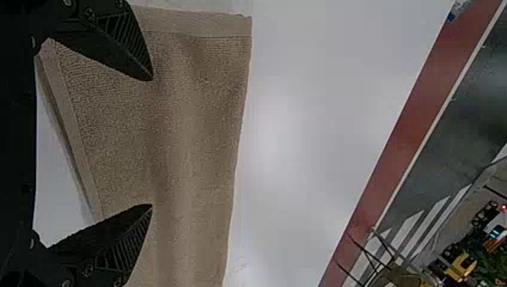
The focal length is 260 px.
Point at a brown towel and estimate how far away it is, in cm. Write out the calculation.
Pixel: (150, 133)
Edges: (65, 141), (235, 154)
Size in the image = sqrt((235 - 65)**2 + (154 - 141)**2) = 170 px
Physical size ~ 15.9 cm
Distance from the camera = focal length * physical size / size in the image = 260 * 15.9 / 170 = 24.3 cm
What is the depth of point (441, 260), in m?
6.531
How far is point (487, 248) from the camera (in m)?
7.195
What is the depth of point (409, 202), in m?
3.569
